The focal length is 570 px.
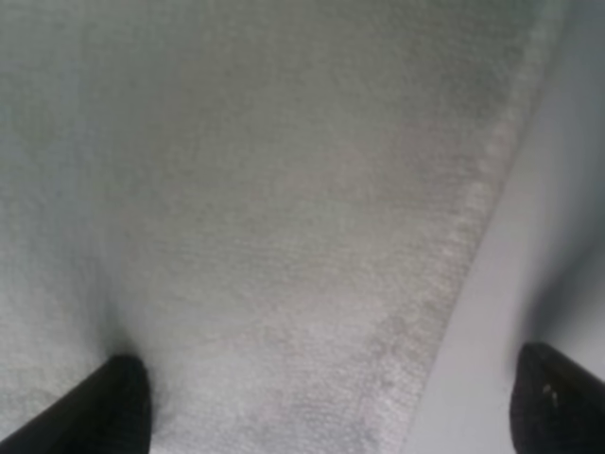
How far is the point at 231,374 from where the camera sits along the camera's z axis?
122mm

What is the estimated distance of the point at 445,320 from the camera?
117 millimetres

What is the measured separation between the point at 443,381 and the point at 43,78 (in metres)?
0.097

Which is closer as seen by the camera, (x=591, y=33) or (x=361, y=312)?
(x=591, y=33)

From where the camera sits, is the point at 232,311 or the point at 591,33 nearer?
the point at 591,33

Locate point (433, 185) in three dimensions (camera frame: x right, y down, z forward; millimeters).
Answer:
(24, -7, 104)

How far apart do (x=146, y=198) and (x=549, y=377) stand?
3.00 inches

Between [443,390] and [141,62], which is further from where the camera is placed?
[443,390]

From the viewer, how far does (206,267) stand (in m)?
0.111

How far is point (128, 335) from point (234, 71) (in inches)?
2.30

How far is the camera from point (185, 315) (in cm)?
11.6

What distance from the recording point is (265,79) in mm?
96

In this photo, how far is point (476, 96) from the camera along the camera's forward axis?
0.318 feet

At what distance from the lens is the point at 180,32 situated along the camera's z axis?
9.2 cm

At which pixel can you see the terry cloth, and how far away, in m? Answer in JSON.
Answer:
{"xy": [247, 189], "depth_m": 0.104}

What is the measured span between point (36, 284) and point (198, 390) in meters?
0.039

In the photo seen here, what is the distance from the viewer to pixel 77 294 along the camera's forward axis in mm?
114

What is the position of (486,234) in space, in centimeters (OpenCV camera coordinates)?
(3.5, 0.2, 10.8)
